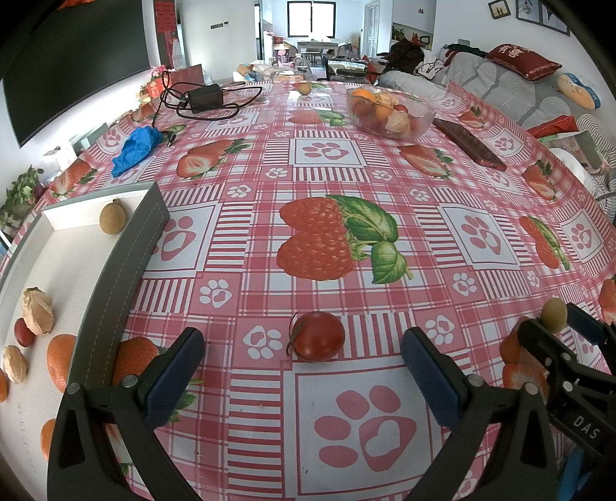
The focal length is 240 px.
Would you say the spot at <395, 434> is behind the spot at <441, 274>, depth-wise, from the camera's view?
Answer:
No
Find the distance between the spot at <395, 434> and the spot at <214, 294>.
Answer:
It comes to 12.1 cm.
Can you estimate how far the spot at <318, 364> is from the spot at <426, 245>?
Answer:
Roughly 11.1 cm.
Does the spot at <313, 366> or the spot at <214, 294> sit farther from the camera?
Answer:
The spot at <214, 294> is farther.
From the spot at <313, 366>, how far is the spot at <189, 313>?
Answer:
approx 7.3 cm
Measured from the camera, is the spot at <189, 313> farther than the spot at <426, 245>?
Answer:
No
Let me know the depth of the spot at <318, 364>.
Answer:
Approximately 10.5 cm.
